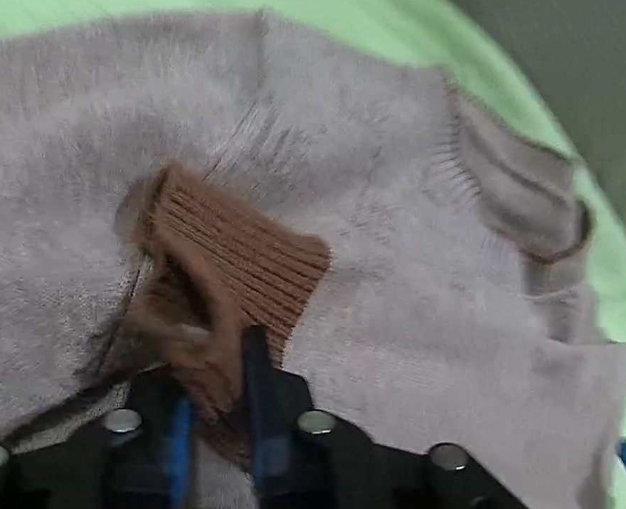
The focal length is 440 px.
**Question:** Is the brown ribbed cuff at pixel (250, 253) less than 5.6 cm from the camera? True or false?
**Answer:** False

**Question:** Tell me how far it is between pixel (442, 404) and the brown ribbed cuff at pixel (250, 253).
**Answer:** 10.9 cm

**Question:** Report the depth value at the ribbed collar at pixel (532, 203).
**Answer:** 22.8 cm

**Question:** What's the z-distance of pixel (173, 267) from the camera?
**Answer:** 11.6 cm

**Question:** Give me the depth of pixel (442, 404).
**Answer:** 17.3 cm

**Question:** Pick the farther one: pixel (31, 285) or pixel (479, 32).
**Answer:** Pixel (479, 32)

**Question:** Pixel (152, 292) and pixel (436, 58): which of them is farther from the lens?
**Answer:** Pixel (436, 58)

